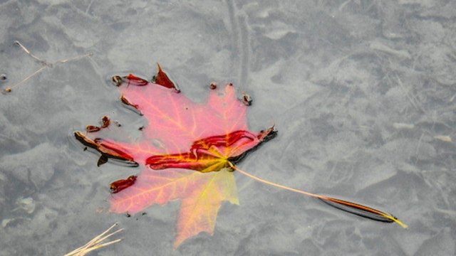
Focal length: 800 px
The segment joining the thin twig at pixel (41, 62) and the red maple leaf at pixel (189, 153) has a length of 10.3 centimeters.
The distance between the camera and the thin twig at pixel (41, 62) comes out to 44.6 centimeters.
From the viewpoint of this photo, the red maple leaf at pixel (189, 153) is 41.2 centimeters away.
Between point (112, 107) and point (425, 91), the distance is 17.2 centimeters.
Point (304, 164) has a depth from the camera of 42.9 centimeters.
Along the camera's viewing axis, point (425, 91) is 44.1 centimeters out.
